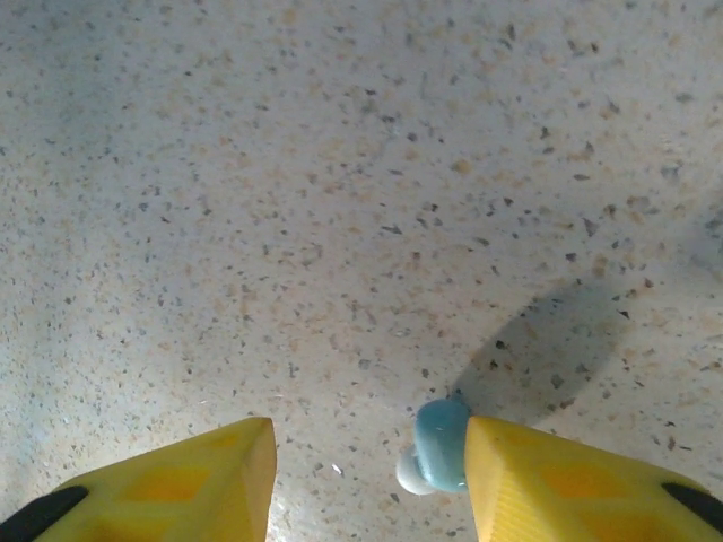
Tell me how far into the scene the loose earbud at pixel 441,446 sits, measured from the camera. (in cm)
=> Approximately 10.2 centimeters.
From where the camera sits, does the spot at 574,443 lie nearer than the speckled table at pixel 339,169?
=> Yes
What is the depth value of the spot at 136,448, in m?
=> The depth is 0.185 meters.
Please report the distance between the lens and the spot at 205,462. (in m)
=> It's about 0.071 meters away.
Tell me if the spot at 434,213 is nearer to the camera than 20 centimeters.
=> Yes
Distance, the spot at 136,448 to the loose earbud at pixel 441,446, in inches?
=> ~5.7 inches
